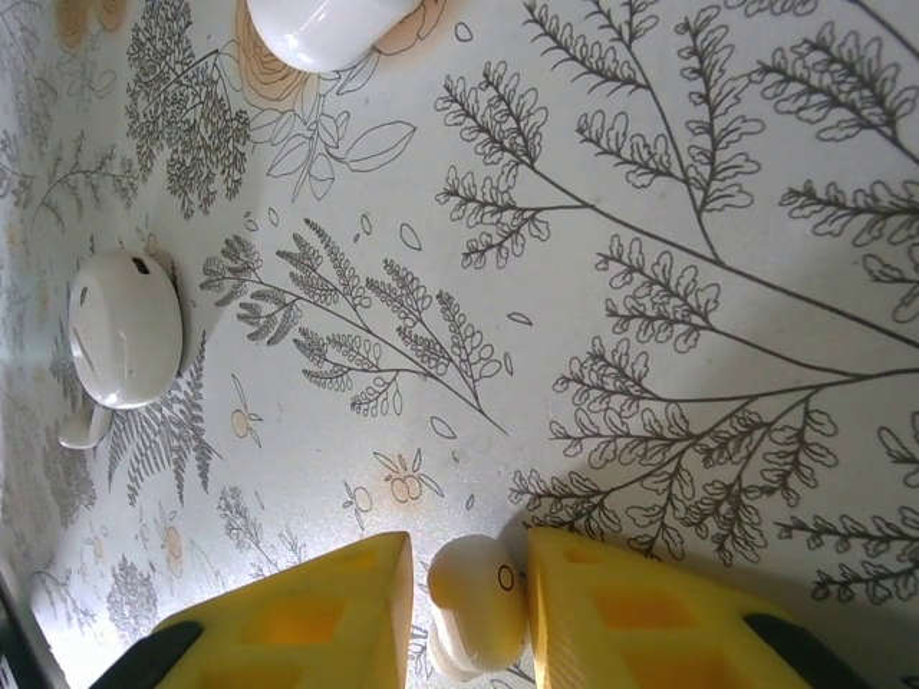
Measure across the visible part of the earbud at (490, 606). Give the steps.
Real size ≈ 1.5 cm
Opposite edges: (431, 610), (524, 604)
Size in the image = √((524 − 431)² + (610 − 604)²) = 93 px
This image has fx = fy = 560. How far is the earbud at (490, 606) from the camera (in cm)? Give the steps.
Distance from the camera = focal length × real size / size in the image = 560 × 1.5 / 93 = 9.0 cm
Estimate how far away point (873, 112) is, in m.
0.062
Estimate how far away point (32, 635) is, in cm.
32.5
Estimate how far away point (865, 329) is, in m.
0.064
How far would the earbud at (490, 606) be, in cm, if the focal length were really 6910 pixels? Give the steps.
Distance from the camera = focal length × real size / size in the image = 6910 × 1.5 / 93 = 111.5 cm
